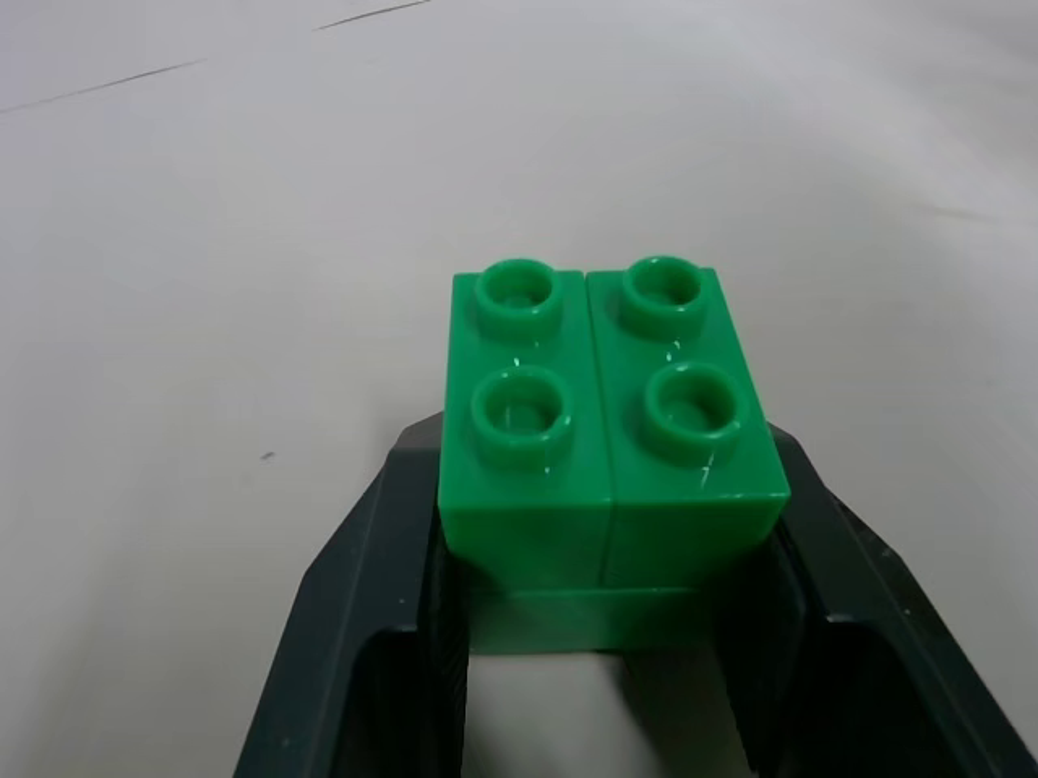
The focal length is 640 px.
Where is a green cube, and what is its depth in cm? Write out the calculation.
Position in the image: (596, 428)
Opposite edges: (440, 457), (778, 450)
Apparent span = √((778 - 440)² + (457 - 450)²) = 338 px
Real span ≈ 3.3 cm
Distance = focal length · real span / apparent span = 640 · 3.3 / 338 = 6.2 cm
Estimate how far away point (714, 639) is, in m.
0.081
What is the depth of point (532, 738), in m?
0.077
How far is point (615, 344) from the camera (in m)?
0.072
